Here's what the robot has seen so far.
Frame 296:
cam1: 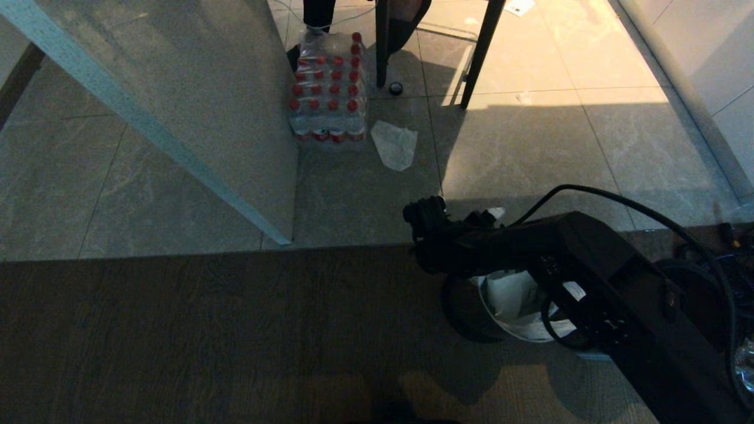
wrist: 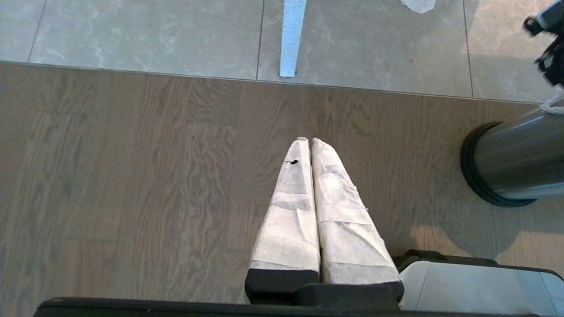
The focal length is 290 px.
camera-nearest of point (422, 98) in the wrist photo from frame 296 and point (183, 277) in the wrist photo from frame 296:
Point (183, 277) in the wrist photo from frame 296.
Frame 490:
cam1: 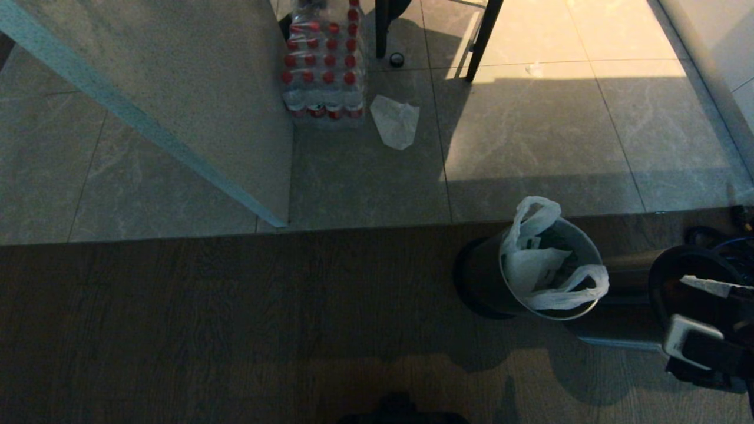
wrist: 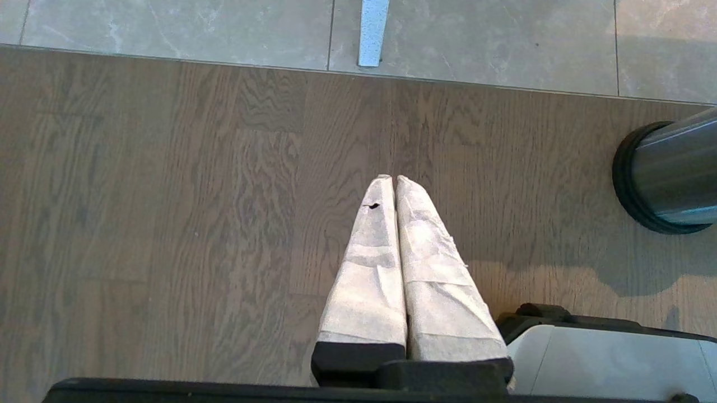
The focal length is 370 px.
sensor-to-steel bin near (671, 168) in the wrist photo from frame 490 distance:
25 inches.
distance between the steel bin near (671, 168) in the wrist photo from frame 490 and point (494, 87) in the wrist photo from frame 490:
14 inches.
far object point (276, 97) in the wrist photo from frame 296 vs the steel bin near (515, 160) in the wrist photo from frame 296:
Point (276, 97) in the wrist photo from frame 296.
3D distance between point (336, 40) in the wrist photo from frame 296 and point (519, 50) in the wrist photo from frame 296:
22 inches.
